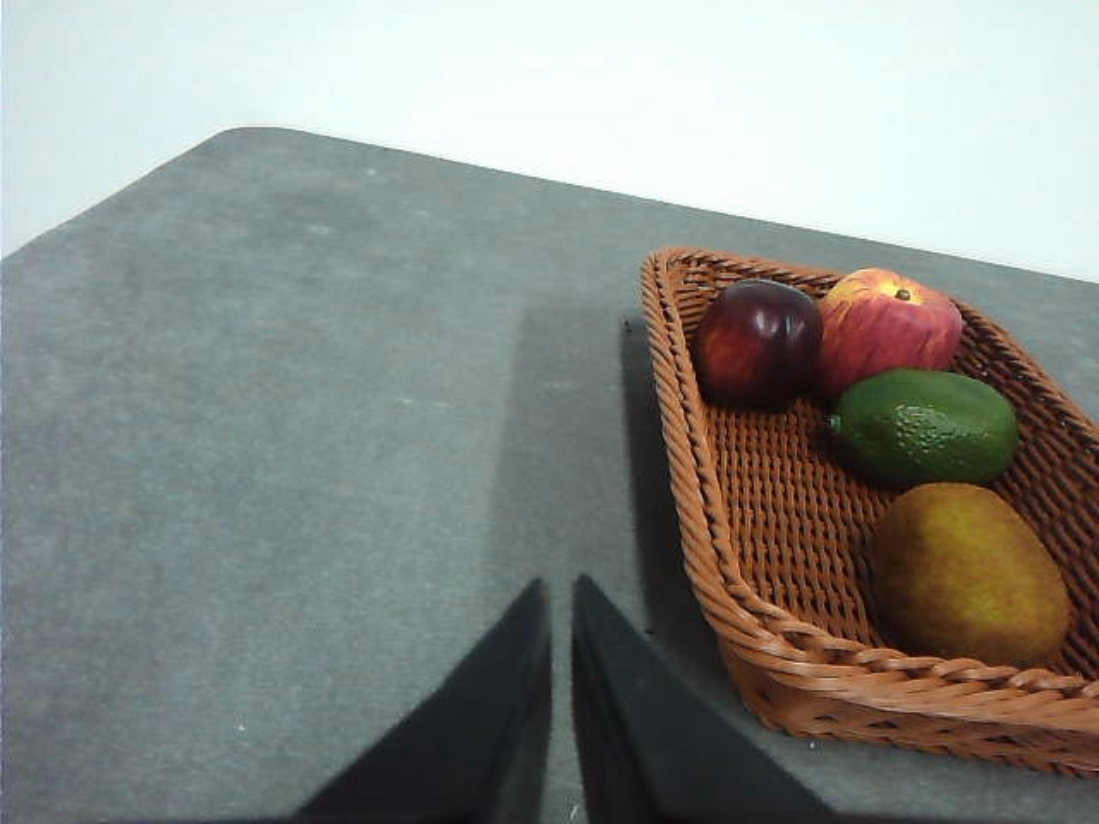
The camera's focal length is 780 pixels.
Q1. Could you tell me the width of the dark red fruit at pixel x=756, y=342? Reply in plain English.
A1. Somewhere near 6.0 centimeters.

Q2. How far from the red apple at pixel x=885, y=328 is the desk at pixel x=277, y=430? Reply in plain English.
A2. roughly 28.0 centimeters

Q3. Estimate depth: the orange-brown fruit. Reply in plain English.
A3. About 25.2 centimeters from the camera.

